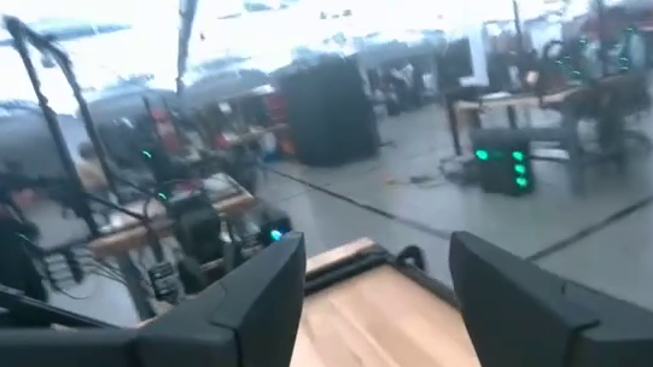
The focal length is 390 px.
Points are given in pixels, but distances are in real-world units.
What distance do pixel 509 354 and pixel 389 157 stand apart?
5022mm

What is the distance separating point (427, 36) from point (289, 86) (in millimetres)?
1771

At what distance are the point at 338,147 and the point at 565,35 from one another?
2802 millimetres

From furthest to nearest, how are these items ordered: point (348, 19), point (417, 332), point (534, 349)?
1. point (348, 19)
2. point (417, 332)
3. point (534, 349)

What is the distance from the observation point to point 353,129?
495.2cm

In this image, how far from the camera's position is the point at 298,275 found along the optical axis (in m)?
0.094

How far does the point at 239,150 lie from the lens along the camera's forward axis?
468.1cm

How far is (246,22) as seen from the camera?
444.6 cm

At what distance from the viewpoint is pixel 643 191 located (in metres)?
3.042

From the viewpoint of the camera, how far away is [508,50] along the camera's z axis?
4.121m

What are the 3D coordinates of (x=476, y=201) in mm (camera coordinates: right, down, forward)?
(1477, 171, 3738)

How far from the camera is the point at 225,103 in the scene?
4.558m

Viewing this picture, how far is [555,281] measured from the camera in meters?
0.070

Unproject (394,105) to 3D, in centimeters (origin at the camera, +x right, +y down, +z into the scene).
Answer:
(85.9, -98.2, 486.5)

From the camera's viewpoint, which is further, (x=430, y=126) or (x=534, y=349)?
(x=430, y=126)

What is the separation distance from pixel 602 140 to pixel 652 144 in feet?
1.702

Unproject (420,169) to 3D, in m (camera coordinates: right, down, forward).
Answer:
(1.210, -0.178, 4.912)

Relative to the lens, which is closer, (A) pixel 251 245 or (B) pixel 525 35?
(A) pixel 251 245

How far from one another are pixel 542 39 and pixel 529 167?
147.6 cm

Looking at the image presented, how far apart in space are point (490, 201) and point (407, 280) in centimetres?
316.5

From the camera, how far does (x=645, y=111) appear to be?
376.5 cm

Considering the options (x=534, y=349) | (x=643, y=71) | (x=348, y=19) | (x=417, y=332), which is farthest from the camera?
(x=348, y=19)

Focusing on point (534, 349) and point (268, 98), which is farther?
point (268, 98)
